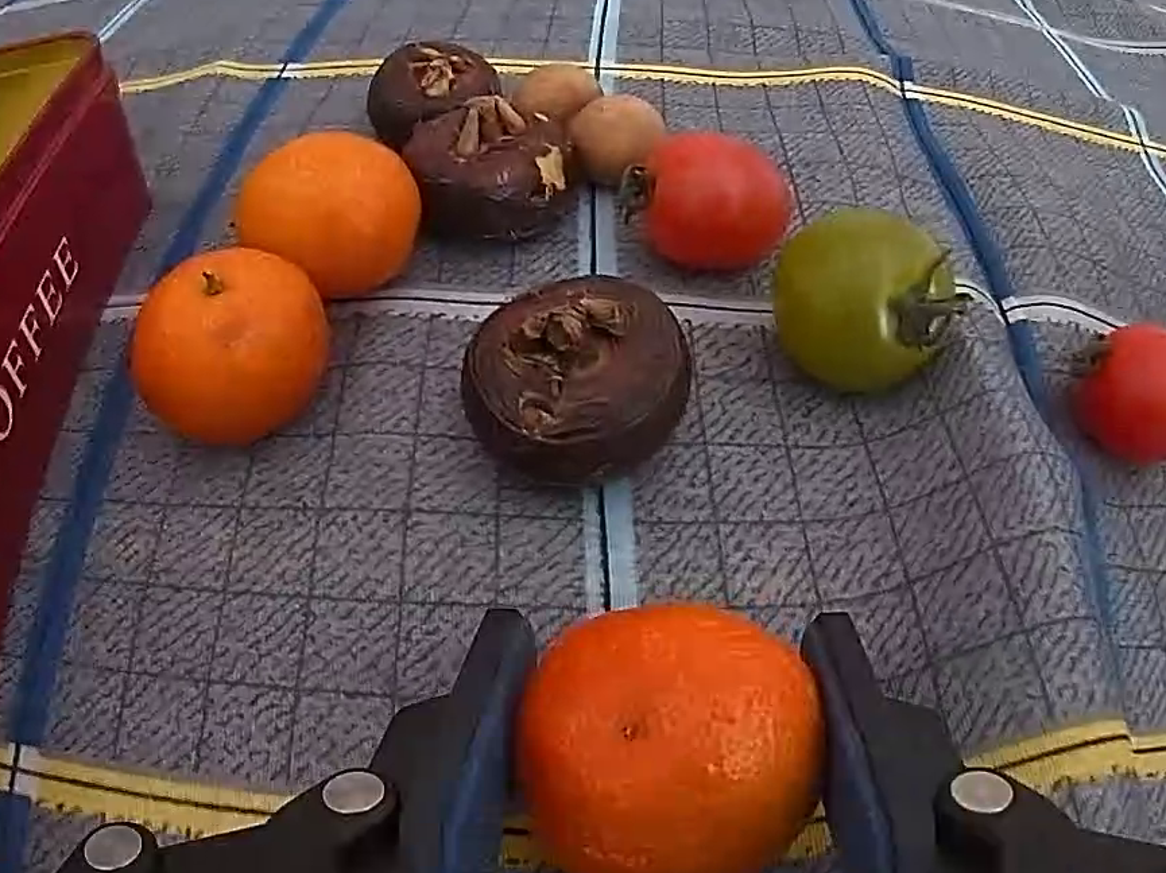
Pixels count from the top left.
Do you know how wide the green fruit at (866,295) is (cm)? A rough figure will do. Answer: It's about 4 cm across.
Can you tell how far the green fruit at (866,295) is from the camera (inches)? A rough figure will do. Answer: It's 6 in away.
